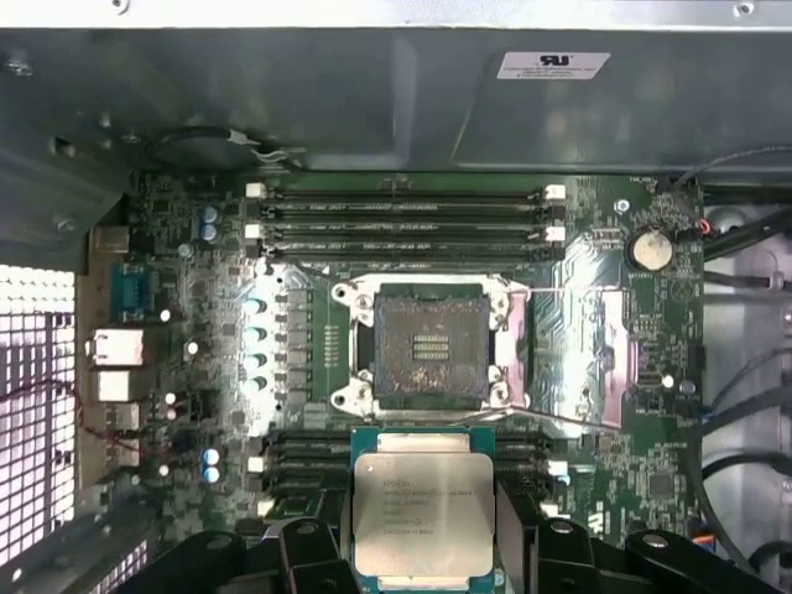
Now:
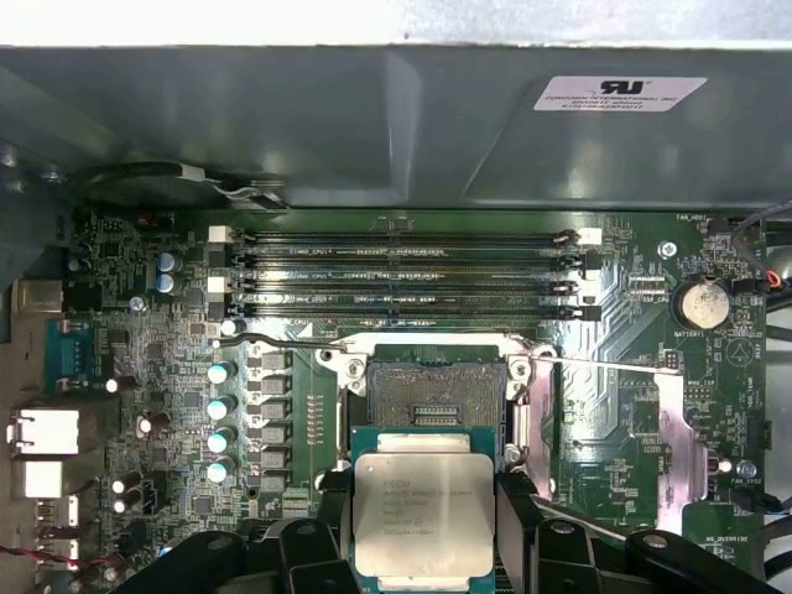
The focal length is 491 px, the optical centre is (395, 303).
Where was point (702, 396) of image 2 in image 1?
[651, 327]
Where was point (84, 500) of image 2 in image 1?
[142, 410]
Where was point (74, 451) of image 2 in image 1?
[139, 362]
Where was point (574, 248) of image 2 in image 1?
[543, 202]
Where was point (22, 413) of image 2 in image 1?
[97, 332]
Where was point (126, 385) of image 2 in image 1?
[175, 318]
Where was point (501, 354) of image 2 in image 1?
[485, 291]
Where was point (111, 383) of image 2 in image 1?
[166, 313]
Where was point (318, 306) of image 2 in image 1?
[334, 251]
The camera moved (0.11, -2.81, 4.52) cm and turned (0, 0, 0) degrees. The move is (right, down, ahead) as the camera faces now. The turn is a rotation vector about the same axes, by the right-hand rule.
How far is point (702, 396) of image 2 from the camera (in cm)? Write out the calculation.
Match in image 1: (651, 327)
Lens distortion: small
Without the rotation = (651, 327) rotated by (0, 0, 0) degrees = (651, 327)
Shift in y = 327 − 396 = -69 px
Pixels from centre = 327 − 303 = 24 px
Depth = (focal length × move down − pixels from centre × move ahead) / shift = (491 × (-2.81) − 24 × 4.52) / (-69) = (-1379.71 − 108.48) / (-69) = -1488.19 / (-69) = 21.6 cm
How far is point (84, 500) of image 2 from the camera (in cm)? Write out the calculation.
Match in image 1: (142, 410)
Lens distortion: small
Without the rotation = (142, 410) rotated by (0, 0, 0) degrees = (142, 410)
Shift in y = 410 − 500 = -90 px
Pixels from centre = 410 − 303 = 107 px
Depth = (focal length × move down − pixels from centre × move ahead) / shift = (491 × (-2.81) − 107 × 4.52) / (-90) = (-1379.71 − 483.64) / (-90) = -1863.35 / (-90) = 20.7 cm
